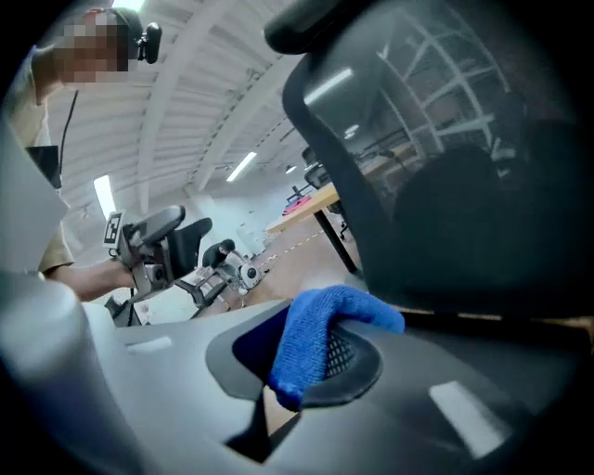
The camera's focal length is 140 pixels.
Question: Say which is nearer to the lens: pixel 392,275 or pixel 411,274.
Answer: pixel 411,274

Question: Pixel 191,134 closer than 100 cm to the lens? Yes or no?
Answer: no

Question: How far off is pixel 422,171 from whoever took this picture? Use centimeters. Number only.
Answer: 12.3

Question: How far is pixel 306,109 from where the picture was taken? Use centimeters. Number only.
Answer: 20.9

